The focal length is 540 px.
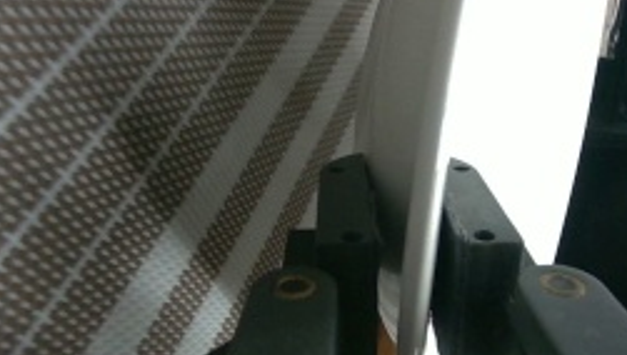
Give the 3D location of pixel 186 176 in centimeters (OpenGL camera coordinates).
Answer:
(-2.5, 0.0, -11.0)

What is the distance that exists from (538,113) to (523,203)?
3.7 centimetres

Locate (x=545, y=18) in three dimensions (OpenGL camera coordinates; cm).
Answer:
(8.9, 6.0, -19.9)

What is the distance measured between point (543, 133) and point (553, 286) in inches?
6.51

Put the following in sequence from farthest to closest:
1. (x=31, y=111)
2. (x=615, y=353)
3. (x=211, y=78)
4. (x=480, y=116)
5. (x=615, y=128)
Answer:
(x=615, y=128)
(x=480, y=116)
(x=211, y=78)
(x=31, y=111)
(x=615, y=353)

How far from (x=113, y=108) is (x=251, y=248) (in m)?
0.06

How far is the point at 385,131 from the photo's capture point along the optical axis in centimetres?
8.8

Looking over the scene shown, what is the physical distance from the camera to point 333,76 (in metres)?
0.16

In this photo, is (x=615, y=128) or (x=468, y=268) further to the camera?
(x=615, y=128)

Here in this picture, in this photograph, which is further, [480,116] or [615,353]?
[480,116]

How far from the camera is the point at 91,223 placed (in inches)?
3.58

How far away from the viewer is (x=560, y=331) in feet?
0.20

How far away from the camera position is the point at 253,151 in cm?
12.9

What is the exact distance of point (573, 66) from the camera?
215 millimetres

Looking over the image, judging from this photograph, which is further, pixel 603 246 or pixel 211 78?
pixel 603 246

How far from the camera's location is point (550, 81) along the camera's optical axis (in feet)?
0.70

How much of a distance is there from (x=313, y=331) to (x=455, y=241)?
2.4 centimetres

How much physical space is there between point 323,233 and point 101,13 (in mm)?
48

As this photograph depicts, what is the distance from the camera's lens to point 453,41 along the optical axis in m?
0.07

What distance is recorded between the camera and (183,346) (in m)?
0.12

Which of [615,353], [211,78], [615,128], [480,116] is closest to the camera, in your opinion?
[615,353]

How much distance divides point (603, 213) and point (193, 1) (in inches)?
56.42

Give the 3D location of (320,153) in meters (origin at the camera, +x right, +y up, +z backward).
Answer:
(0.003, 0.007, -0.160)
